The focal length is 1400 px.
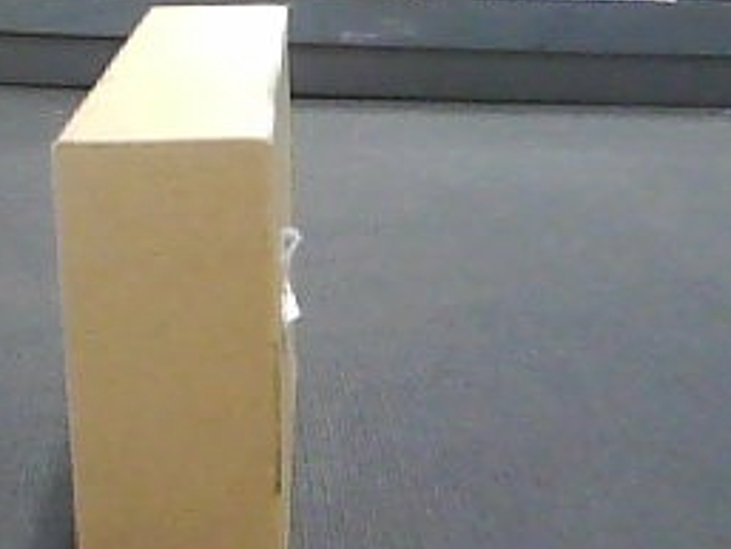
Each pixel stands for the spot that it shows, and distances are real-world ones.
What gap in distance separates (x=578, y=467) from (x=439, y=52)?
60.1 centimetres

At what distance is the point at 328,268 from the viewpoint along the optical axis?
0.696 m

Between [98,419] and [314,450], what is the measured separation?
0.179 meters

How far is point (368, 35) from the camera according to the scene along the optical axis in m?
1.047

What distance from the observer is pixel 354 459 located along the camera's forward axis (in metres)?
0.498

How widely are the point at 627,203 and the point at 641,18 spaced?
27.9 cm

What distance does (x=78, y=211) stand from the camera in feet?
1.022

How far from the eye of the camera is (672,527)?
470 millimetres

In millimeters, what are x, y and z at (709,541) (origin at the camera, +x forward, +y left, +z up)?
(463, -110, -86)

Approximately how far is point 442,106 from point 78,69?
0.889 feet

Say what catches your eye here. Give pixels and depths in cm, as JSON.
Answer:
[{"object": "package", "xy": [177, 317], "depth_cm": 32.5}]

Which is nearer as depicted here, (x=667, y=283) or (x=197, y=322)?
(x=197, y=322)

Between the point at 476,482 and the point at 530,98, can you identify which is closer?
the point at 476,482

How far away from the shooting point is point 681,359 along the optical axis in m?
0.613

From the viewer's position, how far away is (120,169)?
1.015ft

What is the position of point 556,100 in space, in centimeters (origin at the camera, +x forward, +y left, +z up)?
(108.3, -14.4, 13.1)

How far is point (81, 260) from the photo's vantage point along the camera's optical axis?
1.035 feet
